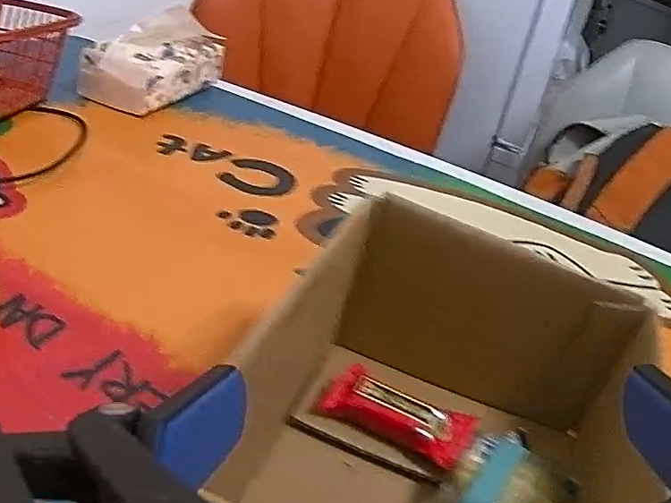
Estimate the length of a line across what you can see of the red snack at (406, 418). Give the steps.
Physical size ≈ 7.3 cm
Edges: (330, 384), (468, 447)
Size in pixels = √((468 − 330)² + (447 − 384)²) = 152 px
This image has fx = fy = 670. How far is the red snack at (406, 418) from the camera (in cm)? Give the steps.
Depth = focal length × physical size ÷ size in pixels = 670 × 7.3 ÷ 152 = 32.2 cm
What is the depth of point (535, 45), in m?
1.203
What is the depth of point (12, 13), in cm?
56.5
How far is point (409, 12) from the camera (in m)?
1.132
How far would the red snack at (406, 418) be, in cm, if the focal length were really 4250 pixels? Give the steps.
Depth = focal length × physical size ÷ size in pixels = 4250 × 7.3 ÷ 152 = 204.1 cm
